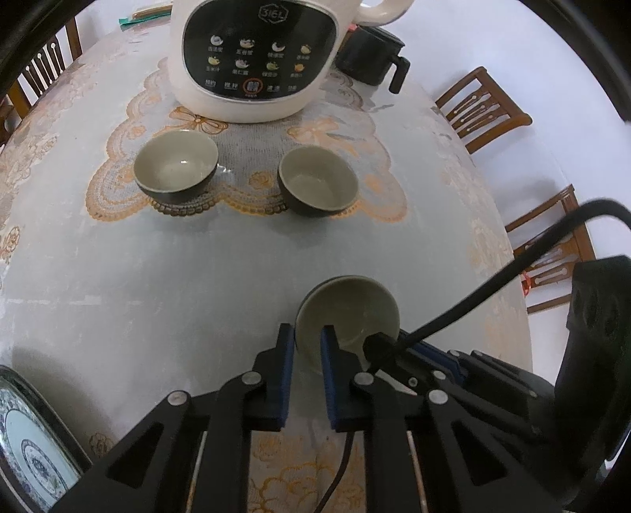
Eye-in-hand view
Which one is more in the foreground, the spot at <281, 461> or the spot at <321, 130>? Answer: the spot at <281, 461>
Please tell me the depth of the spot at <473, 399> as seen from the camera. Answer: roughly 65 millimetres
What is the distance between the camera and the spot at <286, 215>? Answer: roughly 176 millimetres
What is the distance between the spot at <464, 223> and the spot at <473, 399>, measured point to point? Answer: roughly 264 millimetres
